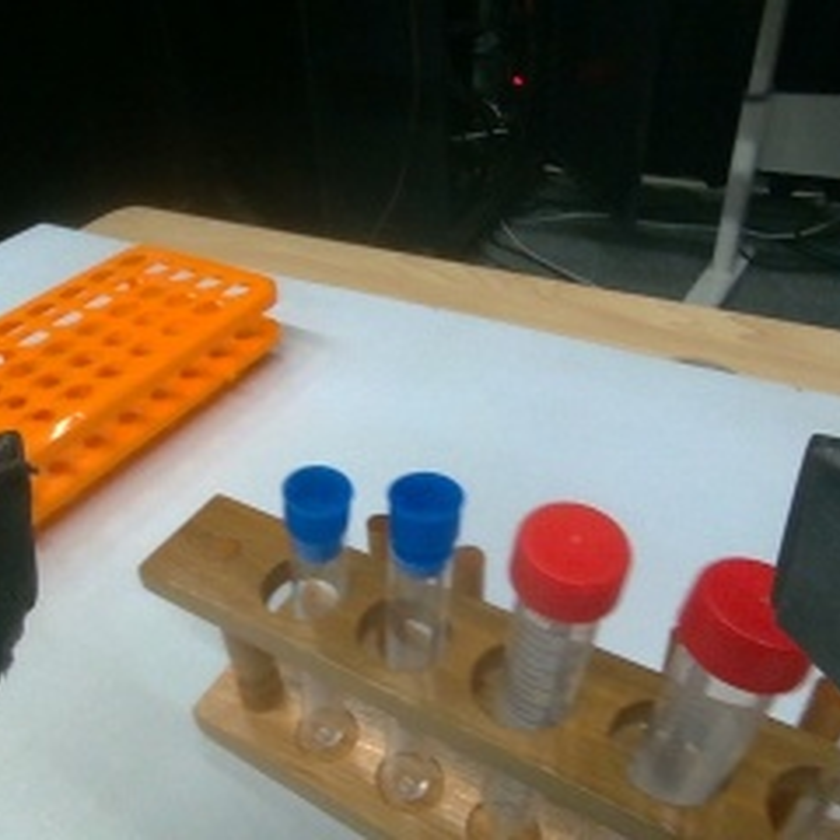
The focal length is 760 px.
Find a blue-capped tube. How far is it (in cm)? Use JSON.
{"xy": [316, 488], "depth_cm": 17.5}
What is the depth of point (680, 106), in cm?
194.9
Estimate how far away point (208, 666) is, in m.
0.283
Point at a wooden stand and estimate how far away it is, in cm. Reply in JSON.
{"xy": [218, 568], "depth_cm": 20.5}
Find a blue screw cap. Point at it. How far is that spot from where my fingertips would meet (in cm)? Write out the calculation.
Where the fingertips would meet: pixel (384, 463), depth ~ 11.2 cm
Blue screw cap: pixel (425, 498), depth ~ 16.4 cm
Ahead = object depth - fingertip depth = 16.4 - 11.2 = 5.2 cm
Right of the fingertips ~ 1.3 cm
Down from the fingertips ~ 1.1 cm
Straight-line distance = sqrt(ahead**2 + right**2 + down**2) = sqrt(5.2**2 + 1.3**2 + 1.1**2) = 5.5 cm
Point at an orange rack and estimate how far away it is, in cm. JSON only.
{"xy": [117, 351], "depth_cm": 38.5}
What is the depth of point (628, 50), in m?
1.533
